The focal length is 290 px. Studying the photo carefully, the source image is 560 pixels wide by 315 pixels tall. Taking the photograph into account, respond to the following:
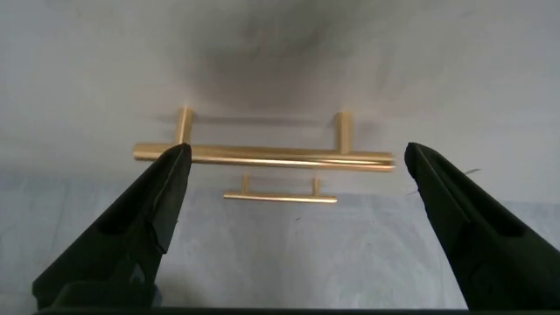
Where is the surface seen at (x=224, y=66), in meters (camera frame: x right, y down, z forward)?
(-0.030, -0.049, 0.157)

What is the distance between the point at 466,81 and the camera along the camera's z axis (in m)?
0.16

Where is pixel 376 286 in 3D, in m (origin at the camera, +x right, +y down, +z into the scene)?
(0.188, 0.250, 0.547)

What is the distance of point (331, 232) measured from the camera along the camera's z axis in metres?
0.58

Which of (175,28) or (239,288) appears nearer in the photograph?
(175,28)

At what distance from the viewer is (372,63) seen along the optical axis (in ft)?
0.50

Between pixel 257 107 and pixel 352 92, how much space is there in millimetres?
64

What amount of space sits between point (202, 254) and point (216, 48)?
51.4 centimetres

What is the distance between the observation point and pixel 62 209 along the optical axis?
0.62 meters

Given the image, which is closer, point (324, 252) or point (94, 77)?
point (94, 77)

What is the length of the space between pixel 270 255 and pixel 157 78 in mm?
470

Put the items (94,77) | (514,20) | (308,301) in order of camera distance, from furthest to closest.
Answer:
(308,301), (94,77), (514,20)

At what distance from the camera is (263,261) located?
566 mm

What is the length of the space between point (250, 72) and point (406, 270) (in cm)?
54.6

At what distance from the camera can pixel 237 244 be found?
57.7cm

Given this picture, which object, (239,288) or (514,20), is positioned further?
(239,288)

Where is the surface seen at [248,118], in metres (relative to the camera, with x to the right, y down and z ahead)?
(-0.023, -0.028, 0.217)

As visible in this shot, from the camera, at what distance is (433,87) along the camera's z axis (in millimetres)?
171

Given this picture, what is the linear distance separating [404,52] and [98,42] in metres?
0.15

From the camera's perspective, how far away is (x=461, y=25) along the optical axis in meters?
0.12

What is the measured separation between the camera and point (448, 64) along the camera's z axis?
0.15 metres

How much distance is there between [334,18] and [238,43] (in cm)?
4.7

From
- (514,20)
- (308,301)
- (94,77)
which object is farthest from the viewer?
(308,301)
